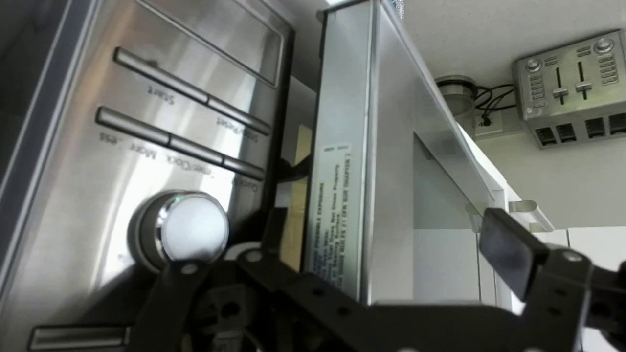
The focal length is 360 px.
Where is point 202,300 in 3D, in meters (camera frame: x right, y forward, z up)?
(-0.032, 0.102, -0.035)

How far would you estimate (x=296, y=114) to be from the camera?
0.771ft

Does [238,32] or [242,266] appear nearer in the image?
[242,266]

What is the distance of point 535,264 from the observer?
123mm

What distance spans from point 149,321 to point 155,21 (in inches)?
3.95

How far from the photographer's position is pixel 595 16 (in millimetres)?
835

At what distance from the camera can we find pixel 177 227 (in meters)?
0.116

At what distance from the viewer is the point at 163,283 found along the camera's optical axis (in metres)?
0.099

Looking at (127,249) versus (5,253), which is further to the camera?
(127,249)

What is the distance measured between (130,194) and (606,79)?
107.4cm

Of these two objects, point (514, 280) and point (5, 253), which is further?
point (514, 280)

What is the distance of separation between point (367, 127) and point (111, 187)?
0.324 ft

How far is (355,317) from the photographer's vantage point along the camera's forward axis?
8.0cm

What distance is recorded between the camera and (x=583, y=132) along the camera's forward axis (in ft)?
3.192

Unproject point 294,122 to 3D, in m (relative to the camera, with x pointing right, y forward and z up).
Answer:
(-0.014, 0.234, 0.035)

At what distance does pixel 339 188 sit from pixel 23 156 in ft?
0.346

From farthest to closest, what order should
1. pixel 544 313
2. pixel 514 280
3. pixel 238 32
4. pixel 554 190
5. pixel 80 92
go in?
pixel 554 190 → pixel 238 32 → pixel 514 280 → pixel 80 92 → pixel 544 313

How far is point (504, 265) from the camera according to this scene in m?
0.141

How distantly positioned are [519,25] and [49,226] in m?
1.044

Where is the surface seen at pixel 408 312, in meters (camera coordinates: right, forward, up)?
(0.024, 0.091, -0.034)

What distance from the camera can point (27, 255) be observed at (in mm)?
93

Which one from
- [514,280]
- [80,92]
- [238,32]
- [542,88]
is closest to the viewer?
[80,92]
